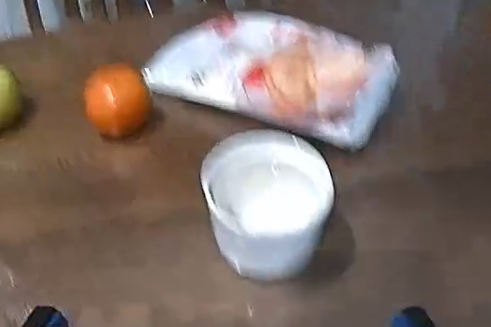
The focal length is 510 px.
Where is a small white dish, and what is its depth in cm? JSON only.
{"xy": [267, 188], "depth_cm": 35.6}
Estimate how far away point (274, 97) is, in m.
0.430
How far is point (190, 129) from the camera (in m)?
0.458
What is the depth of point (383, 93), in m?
0.438
